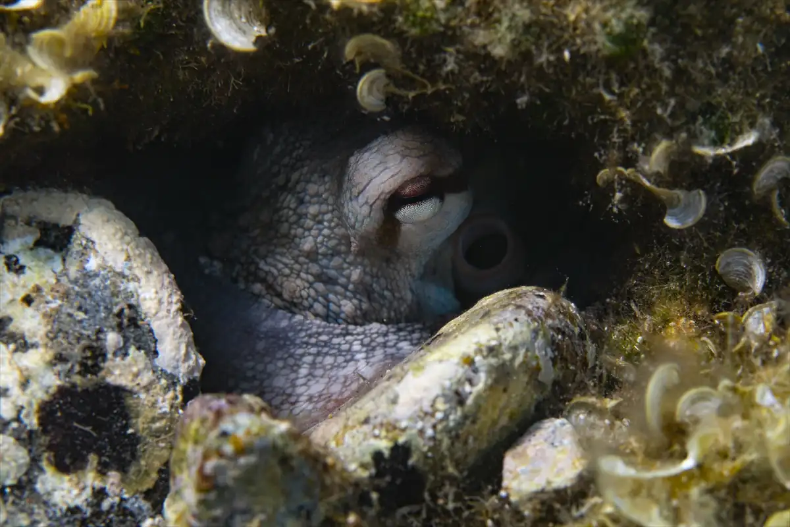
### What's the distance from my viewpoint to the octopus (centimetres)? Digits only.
25.6

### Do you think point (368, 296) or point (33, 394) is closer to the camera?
point (33, 394)

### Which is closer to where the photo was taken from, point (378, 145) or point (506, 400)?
point (506, 400)

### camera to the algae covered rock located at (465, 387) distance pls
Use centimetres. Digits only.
16.7

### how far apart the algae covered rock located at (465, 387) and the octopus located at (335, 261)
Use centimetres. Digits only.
10.1

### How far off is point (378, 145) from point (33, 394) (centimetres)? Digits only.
12.2

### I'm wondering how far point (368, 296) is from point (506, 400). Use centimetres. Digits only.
9.2

